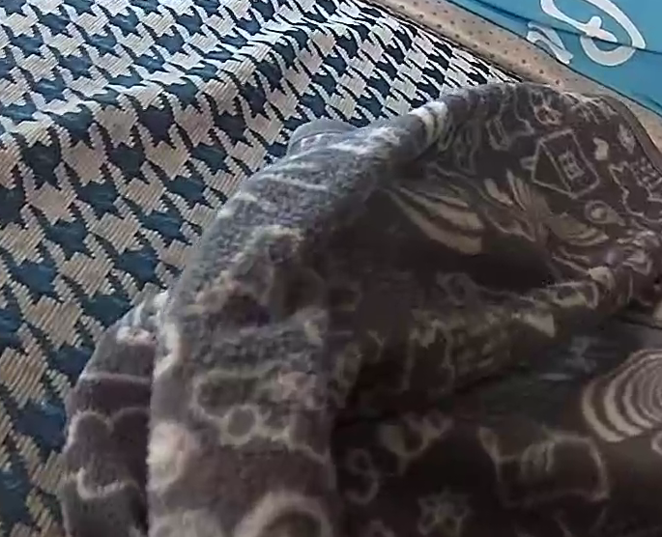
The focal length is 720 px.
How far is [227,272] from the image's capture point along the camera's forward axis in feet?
0.421

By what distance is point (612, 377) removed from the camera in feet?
0.629

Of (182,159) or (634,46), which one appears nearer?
(182,159)

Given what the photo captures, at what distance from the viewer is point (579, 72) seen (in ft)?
1.503

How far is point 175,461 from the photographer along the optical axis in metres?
0.107

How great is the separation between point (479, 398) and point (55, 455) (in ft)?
0.346

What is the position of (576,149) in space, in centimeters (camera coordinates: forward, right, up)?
(27.9, 9.7, 5.1)

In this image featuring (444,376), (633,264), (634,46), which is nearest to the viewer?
(444,376)

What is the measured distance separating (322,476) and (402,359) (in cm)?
5.9

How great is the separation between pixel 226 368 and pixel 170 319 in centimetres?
1.6

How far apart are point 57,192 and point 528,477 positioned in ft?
0.550

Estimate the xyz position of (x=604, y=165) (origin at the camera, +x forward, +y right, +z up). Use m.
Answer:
(0.282, 0.111, 0.046)

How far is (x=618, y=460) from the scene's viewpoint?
0.165 m

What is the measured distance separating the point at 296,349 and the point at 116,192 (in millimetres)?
140

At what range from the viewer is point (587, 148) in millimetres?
282

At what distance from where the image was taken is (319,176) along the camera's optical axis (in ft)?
0.530

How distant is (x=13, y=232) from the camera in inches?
8.03

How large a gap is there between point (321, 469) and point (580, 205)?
19.4 centimetres

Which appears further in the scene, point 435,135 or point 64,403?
point 435,135

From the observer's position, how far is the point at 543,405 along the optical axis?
178 millimetres

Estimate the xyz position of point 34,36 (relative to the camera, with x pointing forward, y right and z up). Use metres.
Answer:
(0.275, -0.124, 0.102)

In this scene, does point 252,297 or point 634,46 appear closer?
point 252,297

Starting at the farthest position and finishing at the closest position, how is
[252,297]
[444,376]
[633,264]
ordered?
[633,264], [444,376], [252,297]
